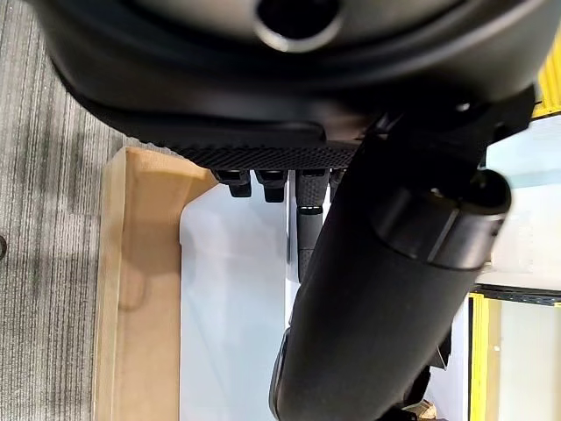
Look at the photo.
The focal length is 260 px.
Of point [276, 291] and point [149, 376], the camera is closer to point [276, 291].
Of point [283, 398] and point [91, 74], the one sitting further away is point [283, 398].
The distance from the camera to point [459, 343] is 45.9 centimeters.
Point [351, 110] appears at a camera distance of 5.8 centimeters.
Measured in 3D, the distance from point [327, 54] to point [149, 376] is 47.1 centimeters.
The estimated depth of point [327, 54] from the camera is 4.9 centimeters.
